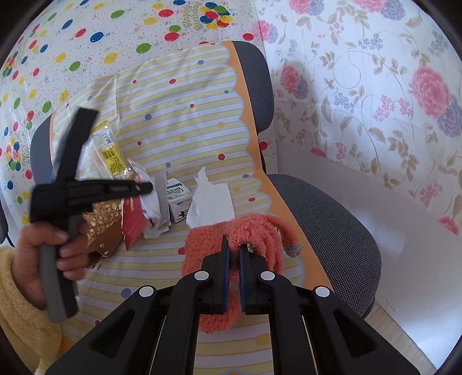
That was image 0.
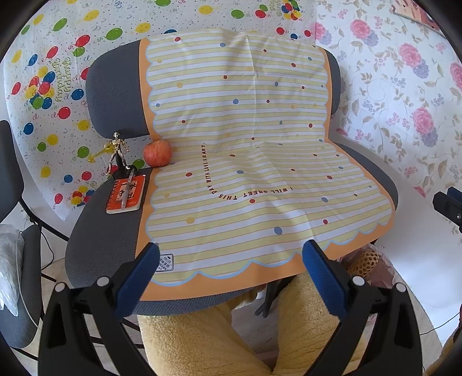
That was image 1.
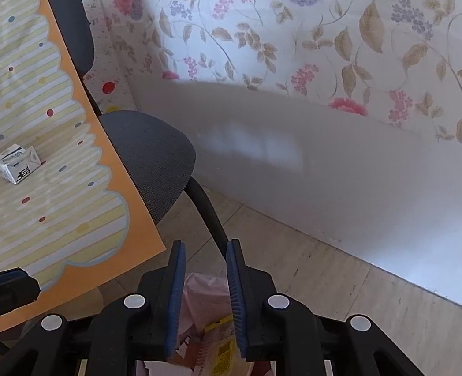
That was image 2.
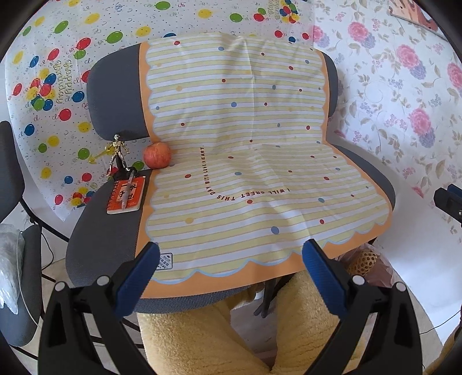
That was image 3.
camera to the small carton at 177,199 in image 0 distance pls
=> about 28.4cm
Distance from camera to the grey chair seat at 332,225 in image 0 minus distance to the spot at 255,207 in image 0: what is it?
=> about -7.9cm
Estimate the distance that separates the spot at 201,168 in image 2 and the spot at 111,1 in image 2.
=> about 64.6cm
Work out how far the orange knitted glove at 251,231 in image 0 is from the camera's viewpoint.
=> about 11.2cm
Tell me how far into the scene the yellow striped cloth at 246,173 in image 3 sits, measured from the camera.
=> about 39.4cm
